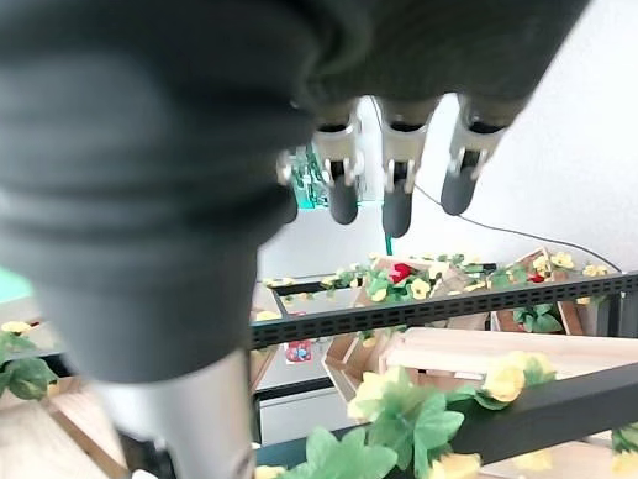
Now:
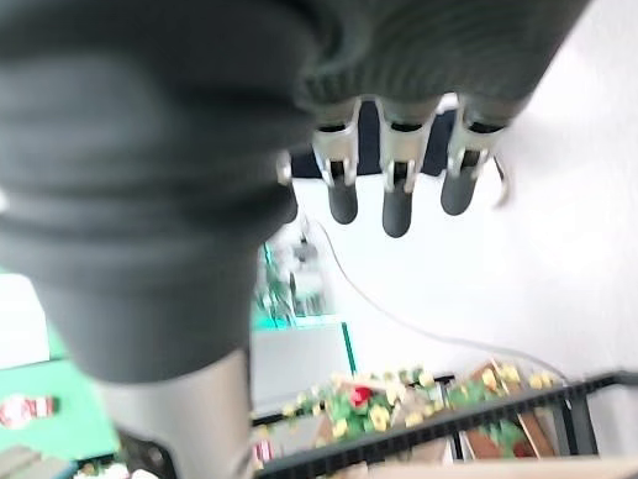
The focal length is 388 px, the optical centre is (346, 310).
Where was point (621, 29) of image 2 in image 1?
out of view
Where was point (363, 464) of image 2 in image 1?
[401, 327]
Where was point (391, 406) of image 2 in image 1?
[432, 280]
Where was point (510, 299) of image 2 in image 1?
[581, 179]
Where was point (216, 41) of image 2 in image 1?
on the gripper
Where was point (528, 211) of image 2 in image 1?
[630, 69]
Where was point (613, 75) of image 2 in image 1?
out of view
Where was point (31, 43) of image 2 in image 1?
on the gripper
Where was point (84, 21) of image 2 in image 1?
on the gripper
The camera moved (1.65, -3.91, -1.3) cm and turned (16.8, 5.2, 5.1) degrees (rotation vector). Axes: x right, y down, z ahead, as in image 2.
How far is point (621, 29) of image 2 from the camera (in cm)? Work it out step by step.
Same point in image 1: out of view, so can't triangulate
Depth by eye ≈ 76.8 cm
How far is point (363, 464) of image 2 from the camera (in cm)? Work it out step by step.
Same point in image 1: (401, 327)
Lens distortion: small
With the camera's turn undone = (401, 327) rotated by (-16.8, -5.2, -5.1) degrees = (374, 441)
Parallax in y = 441 - 464 = -23 px
Pixels from centre = 441 - 310 = 131 px
Depth = (focal length · move down - pixels from centre · move ahead) / parallax = (388 · (-3.91) - 131 · (-1.3)) / (-23) = (-1517.08 - (-170.3)) / (-23) = -1346.78 / (-23) = 58.6 cm
